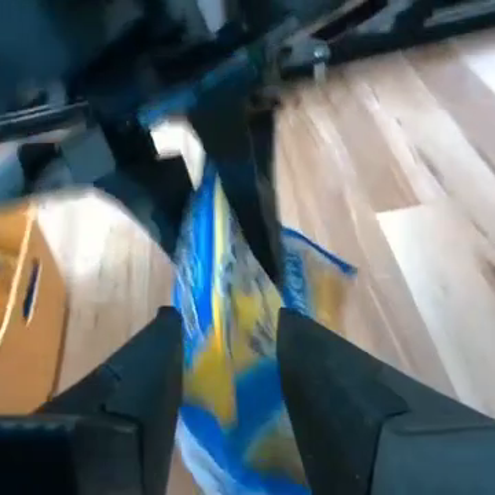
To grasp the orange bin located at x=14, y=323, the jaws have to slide left.
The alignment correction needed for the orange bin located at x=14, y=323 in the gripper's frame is 103 millimeters to the left and 57 millimeters down.
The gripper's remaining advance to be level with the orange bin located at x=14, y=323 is 104 millimeters.
